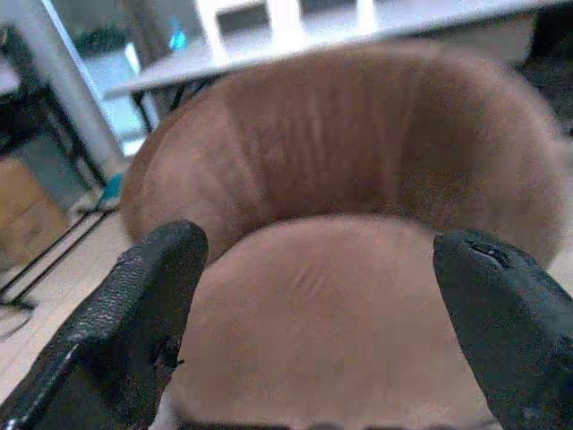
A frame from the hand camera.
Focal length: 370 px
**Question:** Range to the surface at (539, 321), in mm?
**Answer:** 61 mm

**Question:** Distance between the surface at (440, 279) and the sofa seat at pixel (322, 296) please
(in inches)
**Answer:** 23.7 in

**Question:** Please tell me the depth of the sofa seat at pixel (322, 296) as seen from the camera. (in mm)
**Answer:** 685 mm

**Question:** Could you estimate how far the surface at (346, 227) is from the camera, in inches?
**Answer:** 33.9 in

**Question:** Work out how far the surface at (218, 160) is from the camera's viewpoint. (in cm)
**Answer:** 85.3 cm

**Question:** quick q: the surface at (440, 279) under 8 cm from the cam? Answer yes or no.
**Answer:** No

